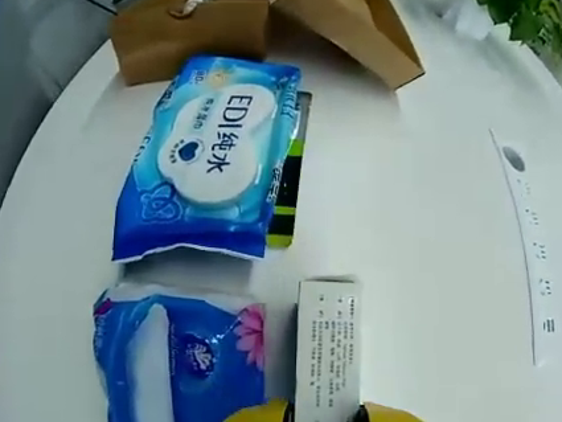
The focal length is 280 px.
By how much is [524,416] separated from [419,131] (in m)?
0.31

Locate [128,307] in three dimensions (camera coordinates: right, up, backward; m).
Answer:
(-0.073, -0.040, -0.112)

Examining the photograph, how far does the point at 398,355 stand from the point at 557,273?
24.6 centimetres

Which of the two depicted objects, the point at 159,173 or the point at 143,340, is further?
the point at 159,173

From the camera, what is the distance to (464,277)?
0.615 ft

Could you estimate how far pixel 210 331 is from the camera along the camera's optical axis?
0.374 ft

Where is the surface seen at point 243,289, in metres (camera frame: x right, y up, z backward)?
(-0.024, -0.049, -0.173)

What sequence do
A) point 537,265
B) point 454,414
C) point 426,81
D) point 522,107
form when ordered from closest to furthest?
point 454,414
point 537,265
point 426,81
point 522,107

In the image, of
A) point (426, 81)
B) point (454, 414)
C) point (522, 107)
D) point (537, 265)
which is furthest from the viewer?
point (522, 107)

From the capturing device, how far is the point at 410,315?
0.17 meters

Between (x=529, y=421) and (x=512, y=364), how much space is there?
0.246 ft

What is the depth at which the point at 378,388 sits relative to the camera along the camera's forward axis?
0.482ft

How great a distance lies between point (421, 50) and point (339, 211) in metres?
0.35

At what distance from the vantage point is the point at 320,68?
0.942 ft

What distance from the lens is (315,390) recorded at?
0.10m

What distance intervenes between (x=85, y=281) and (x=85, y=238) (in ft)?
0.11

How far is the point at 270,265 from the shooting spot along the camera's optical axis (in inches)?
7.15

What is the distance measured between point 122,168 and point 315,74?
0.691 ft

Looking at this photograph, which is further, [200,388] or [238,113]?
[238,113]

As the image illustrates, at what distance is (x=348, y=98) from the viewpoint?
265 millimetres

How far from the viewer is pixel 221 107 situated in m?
0.20

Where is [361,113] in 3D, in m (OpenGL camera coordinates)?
(0.075, 0.100, -0.257)

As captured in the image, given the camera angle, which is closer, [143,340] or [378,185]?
[143,340]
